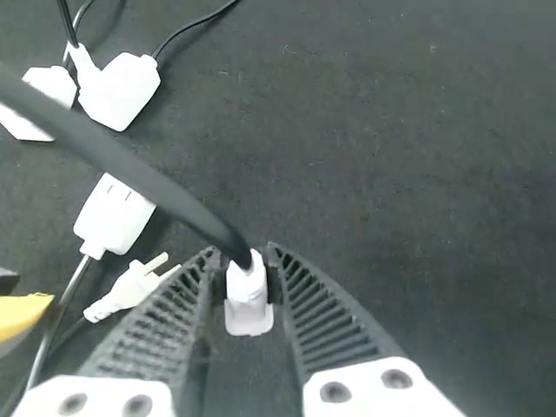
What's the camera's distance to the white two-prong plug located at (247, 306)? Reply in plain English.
From the lens, the white two-prong plug located at (247, 306) is about 0.119 m away.

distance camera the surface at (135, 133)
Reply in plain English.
As far as I can tell, the surface at (135, 133) is 0.254 m from the camera.

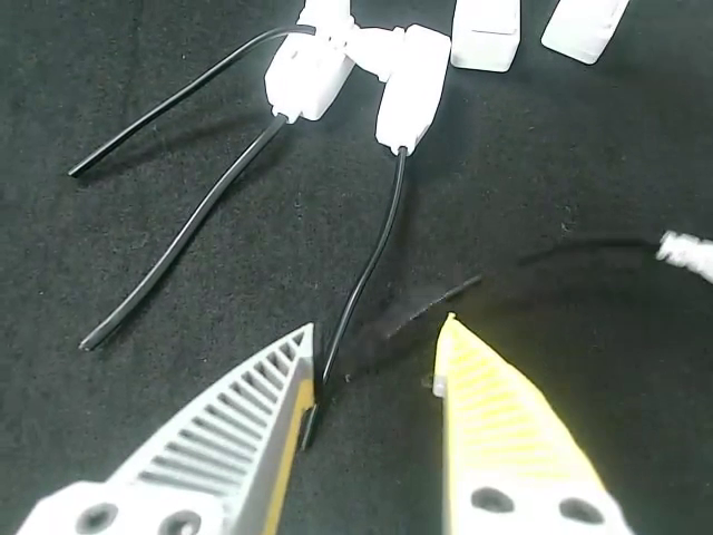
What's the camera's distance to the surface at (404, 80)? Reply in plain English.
From the lens, the surface at (404, 80) is about 0.216 m away.

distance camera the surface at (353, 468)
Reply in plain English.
As far as I can tell, the surface at (353, 468) is 0.183 m from the camera.

